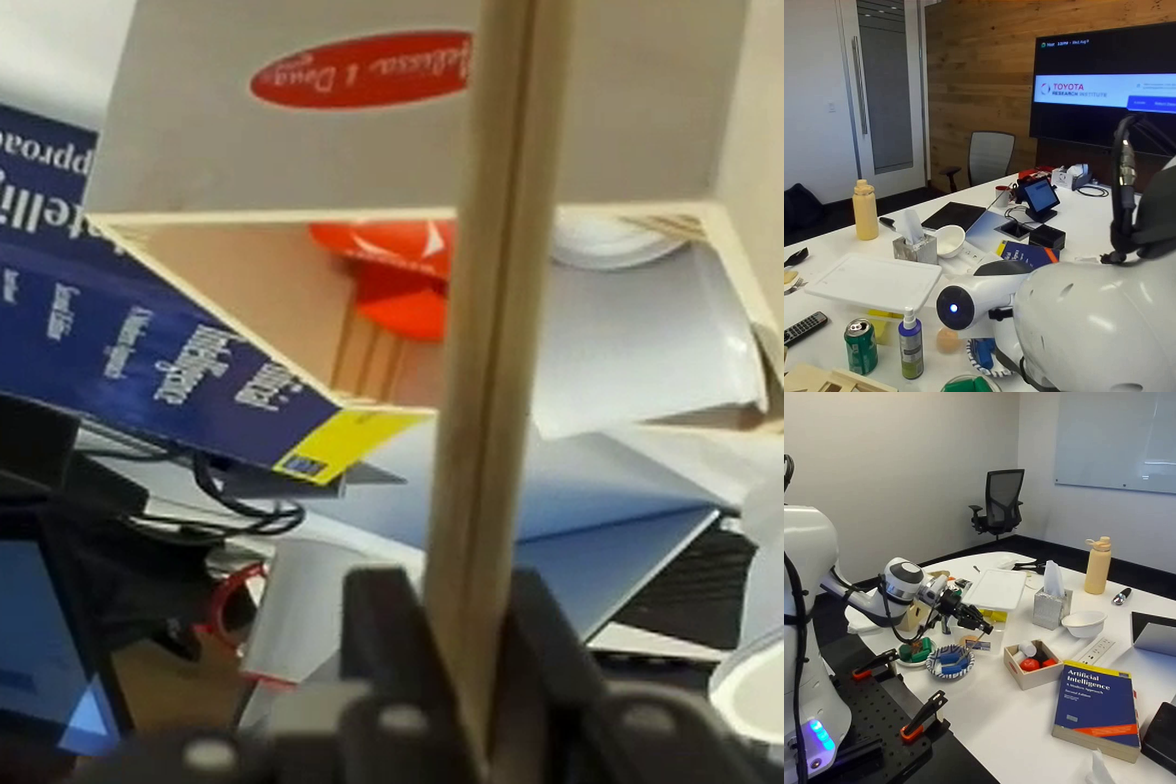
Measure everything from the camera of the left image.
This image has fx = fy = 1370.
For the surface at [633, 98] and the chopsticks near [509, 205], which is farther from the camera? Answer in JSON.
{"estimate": "surface at [633, 98]"}

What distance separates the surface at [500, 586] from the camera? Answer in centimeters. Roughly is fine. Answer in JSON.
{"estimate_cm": 16}

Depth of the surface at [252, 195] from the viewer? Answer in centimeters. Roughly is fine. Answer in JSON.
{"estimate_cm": 27}

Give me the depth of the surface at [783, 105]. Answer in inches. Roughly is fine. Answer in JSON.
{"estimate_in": 10}

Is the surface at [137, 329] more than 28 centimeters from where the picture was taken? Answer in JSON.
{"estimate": true}

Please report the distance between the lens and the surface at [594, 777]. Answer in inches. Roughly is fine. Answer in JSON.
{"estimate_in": 5}

